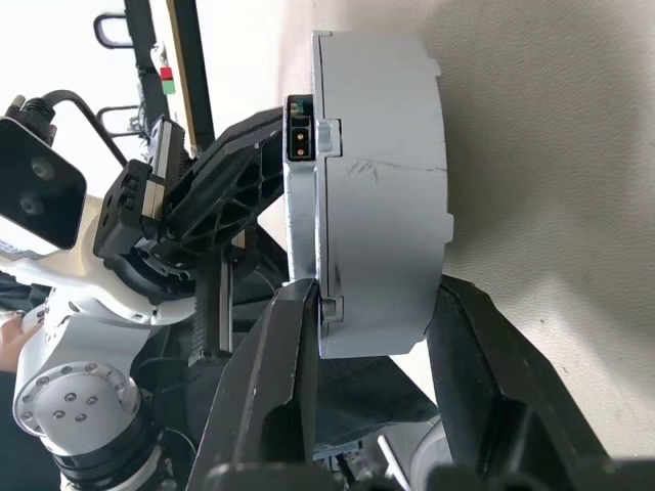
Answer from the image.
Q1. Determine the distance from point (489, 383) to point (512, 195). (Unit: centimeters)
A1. Approx. 6.4 cm

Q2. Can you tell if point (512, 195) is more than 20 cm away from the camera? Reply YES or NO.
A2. NO

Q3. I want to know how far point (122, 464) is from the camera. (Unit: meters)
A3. Approx. 0.244 m

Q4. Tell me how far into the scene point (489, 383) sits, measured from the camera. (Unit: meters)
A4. Approx. 0.064 m

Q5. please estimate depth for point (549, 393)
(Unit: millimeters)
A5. Approx. 62 mm

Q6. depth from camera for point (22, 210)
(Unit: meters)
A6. Approx. 0.139 m

